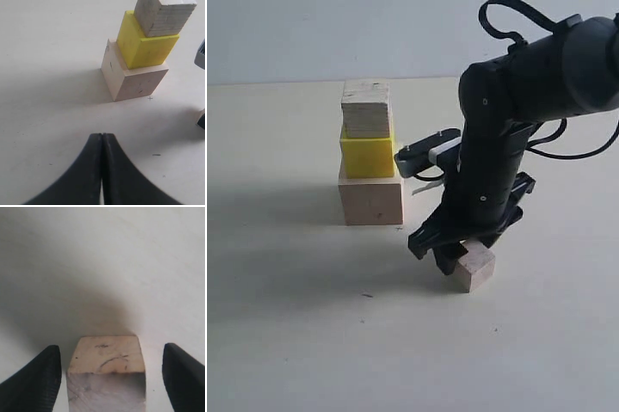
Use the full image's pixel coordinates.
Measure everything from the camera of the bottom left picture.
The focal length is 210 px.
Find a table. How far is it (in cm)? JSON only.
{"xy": [165, 271], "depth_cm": 12.8}
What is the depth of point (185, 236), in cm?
12.3
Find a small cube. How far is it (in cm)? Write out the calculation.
Position in the image: (106, 367)
Endpoints: (66, 374), (144, 374)
Apparent size = 144 - 66 = 78 px
Physical size ≈ 3.8 cm
Depth = focal length * physical size / apparent size = 210 * 3.8 / 78 = 10.2 cm
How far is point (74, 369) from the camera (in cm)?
10.5
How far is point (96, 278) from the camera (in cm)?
13.1
